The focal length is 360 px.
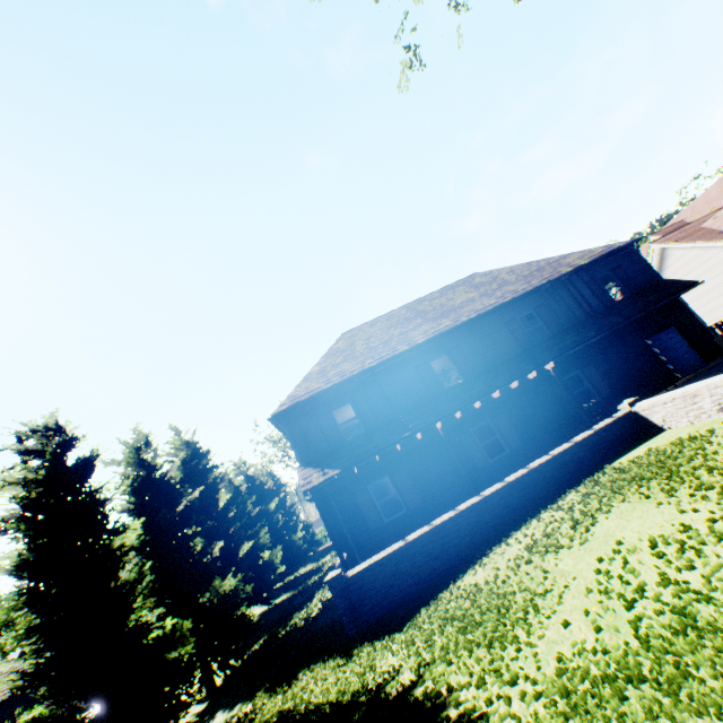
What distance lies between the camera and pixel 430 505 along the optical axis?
14539 mm

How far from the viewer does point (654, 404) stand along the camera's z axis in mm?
10078

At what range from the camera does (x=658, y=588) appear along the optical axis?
4422 millimetres

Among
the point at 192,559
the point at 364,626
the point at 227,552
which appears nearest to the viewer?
the point at 364,626

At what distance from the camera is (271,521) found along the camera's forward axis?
30688mm

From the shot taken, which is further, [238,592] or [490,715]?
[238,592]

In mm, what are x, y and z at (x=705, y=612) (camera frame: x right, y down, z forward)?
(3516, 2569, 3695)

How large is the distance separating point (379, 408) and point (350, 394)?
1.39m

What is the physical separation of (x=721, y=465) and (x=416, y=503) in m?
10.1

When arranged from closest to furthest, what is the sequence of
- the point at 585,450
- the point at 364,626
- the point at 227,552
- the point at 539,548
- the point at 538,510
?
the point at 539,548, the point at 364,626, the point at 538,510, the point at 585,450, the point at 227,552

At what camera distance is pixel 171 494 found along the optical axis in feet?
52.7

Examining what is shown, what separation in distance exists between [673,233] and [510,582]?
30090 mm

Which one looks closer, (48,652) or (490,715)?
(490,715)

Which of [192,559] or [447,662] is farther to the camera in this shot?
[192,559]

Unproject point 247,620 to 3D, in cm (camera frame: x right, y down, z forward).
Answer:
(-471, 1076, 1500)

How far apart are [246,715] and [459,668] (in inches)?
288

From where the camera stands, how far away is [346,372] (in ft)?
55.1

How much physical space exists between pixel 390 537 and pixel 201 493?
11643mm

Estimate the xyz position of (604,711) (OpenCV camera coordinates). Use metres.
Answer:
(2.29, 3.29, 3.40)

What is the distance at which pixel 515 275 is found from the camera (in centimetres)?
2088

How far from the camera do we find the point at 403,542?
948 centimetres

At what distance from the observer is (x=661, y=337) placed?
17.1 m

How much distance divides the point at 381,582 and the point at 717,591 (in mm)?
7002
